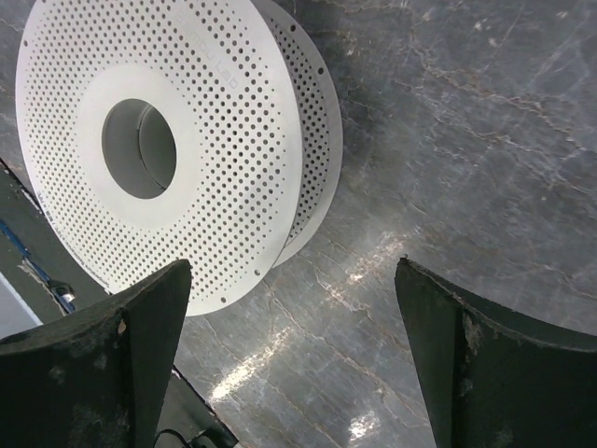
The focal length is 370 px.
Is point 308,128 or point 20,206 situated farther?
point 20,206

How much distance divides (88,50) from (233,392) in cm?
27.2

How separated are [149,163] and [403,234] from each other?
0.166 meters

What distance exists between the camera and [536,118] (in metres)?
0.179

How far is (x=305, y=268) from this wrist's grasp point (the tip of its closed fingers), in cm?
10.5

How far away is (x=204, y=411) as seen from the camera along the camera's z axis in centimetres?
33.3

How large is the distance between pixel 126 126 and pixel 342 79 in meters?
0.132

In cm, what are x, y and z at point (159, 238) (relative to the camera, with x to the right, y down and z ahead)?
(-7.8, 0.8, 20.8)

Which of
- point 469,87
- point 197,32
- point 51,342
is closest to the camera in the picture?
point 51,342

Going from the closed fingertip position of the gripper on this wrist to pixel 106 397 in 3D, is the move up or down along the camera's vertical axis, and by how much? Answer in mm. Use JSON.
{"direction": "down", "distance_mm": 22}

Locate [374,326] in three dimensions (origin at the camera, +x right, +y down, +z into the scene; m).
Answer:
(0.052, 0.068, 0.244)

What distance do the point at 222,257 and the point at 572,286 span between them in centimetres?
18.7

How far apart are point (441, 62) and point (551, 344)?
0.167 m

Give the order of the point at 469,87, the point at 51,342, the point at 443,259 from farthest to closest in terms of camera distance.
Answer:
the point at 443,259 → the point at 469,87 → the point at 51,342

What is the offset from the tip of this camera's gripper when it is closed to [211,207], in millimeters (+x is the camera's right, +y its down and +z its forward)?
(-42, -27, 39)

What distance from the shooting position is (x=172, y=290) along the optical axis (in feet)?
0.424

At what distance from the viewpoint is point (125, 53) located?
0.185 m

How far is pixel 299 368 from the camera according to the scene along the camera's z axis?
0.910ft

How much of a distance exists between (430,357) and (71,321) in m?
0.102

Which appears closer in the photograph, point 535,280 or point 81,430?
point 81,430

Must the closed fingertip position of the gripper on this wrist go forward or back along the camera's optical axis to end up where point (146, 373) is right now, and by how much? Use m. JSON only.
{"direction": "back", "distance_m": 0.043}

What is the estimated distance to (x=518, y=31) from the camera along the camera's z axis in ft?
0.569

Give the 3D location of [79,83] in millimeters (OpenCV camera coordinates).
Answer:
(-122, -79, 202)

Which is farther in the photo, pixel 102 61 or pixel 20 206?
pixel 20 206

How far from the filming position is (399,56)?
0.196 m

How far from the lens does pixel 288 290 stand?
0.263 metres

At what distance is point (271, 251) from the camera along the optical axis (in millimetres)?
181
